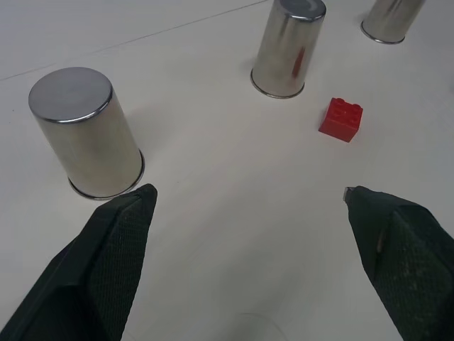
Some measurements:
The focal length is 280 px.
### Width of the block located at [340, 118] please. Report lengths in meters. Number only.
0.032

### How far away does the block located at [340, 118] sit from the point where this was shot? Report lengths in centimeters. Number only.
25.8

